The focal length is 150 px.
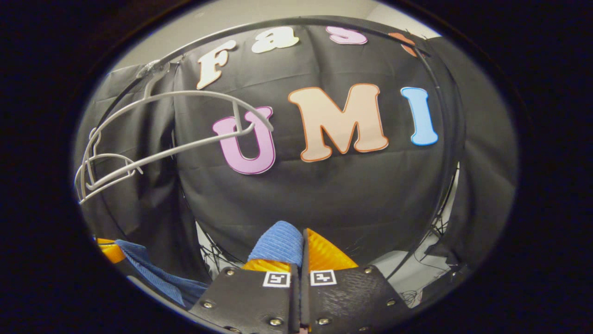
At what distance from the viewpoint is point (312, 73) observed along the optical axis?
45.3 cm

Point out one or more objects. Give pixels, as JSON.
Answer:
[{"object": "cloth", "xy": [148, 276]}]

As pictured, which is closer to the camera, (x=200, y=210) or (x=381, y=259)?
(x=200, y=210)

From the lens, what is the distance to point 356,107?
0.467 metres

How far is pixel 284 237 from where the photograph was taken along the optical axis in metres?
0.107

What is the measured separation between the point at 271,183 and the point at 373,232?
0.561 meters

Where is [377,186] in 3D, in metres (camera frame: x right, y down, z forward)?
(0.321, 0.070, 0.536)

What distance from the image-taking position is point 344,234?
62.3 cm

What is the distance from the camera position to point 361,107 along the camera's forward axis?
0.464 metres

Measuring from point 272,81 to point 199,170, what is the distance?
56.8 centimetres

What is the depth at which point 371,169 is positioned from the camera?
1.715 ft

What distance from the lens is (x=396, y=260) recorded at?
917 mm

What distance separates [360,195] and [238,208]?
0.546m

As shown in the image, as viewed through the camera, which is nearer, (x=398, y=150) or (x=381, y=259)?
(x=398, y=150)

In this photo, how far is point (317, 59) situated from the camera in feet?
1.419

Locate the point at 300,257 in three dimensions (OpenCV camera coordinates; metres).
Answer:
(0.002, 0.069, 0.089)

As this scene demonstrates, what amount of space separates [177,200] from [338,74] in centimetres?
102.0

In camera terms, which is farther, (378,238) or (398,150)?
(378,238)
